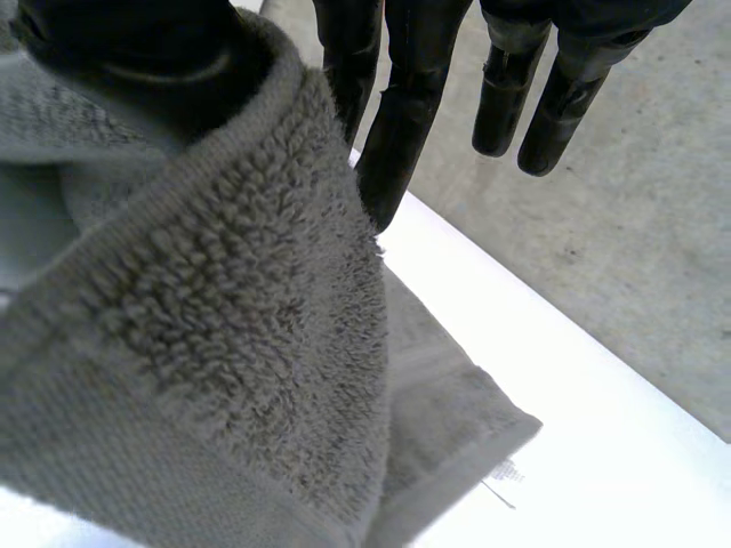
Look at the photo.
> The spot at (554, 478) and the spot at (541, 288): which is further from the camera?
spot at (541, 288)
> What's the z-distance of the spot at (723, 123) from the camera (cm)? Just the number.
52.8
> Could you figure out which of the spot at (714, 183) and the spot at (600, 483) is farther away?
spot at (714, 183)
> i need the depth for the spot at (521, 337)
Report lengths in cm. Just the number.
52.4
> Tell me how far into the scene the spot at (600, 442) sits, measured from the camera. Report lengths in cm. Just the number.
42.9
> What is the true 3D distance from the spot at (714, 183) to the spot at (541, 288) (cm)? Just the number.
24.3
